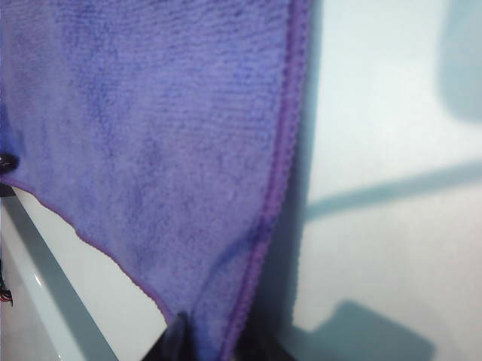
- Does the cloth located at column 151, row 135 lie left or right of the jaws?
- left
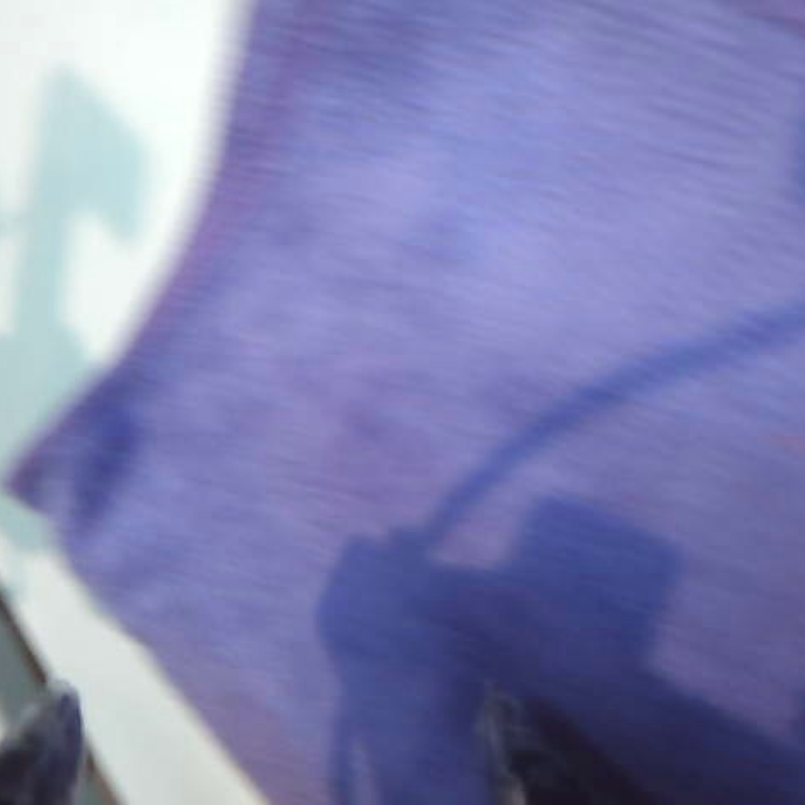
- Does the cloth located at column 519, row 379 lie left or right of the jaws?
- right
